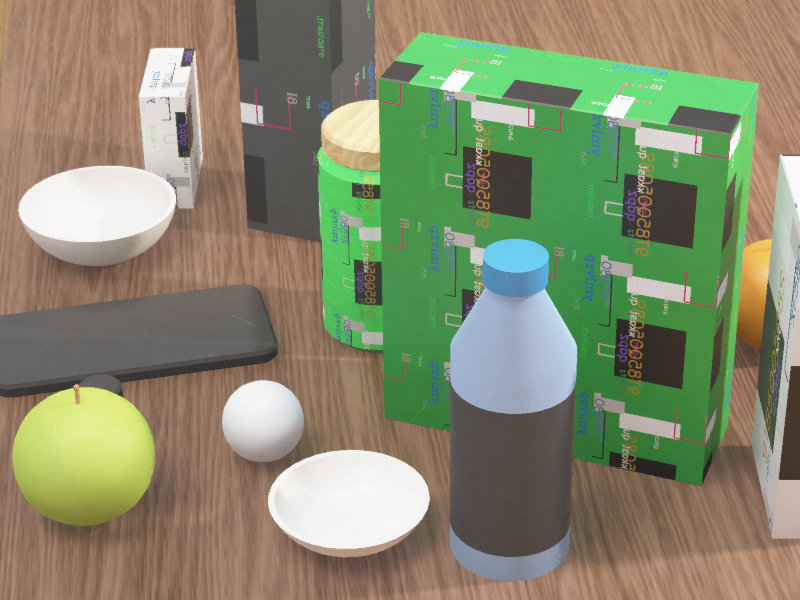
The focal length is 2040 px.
Tell me the distance between the bowl at (98, 213) and the ball at (262, 421). Answer in a sentence.
Answer: The bowl at (98, 213) and the ball at (262, 421) sit about 293 millimetres from each other.
please estimate depth for the bottle at (512, 421)
Answer in a sentence.
Answer: As far as I can tell, the bottle at (512, 421) is 939 millimetres from the camera.
For this image, is the camera closer to the spot at pixel (383, 19) or not, when compared with the box at (604, 220)? (Y/N)
Answer: N
Would you say the ball at (262, 421) is behind the bowl at (98, 213), depth-wise, from the camera's view? (Y/N)
Answer: N
How far is the spot at pixel (57, 438) to the spot at pixel (383, 19)? Reply in plain English.
Answer: Straight-line distance, the spot at pixel (57, 438) to the spot at pixel (383, 19): 645 millimetres.
I want to know how far the spot at pixel (57, 438) is from the camera. Answer in a sentence.
Answer: The depth at the spot at pixel (57, 438) is 993 millimetres.
quick q: the spot at pixel (786, 261) under 680 millimetres from the cam? (Y/N)
Answer: N
Give me the range from the camera to the spot at pixel (495, 156). Answer in a sentence.
Answer: In this image, the depth of the spot at pixel (495, 156) is roughly 996 millimetres.
